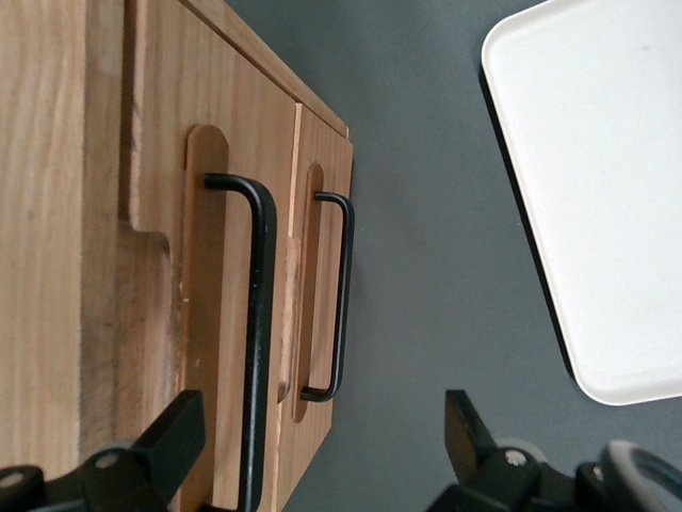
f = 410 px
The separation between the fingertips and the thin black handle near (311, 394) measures 19.2 centimeters.
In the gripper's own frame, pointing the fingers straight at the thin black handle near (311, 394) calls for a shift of 1.9 centimeters left and 8.2 centimeters down.
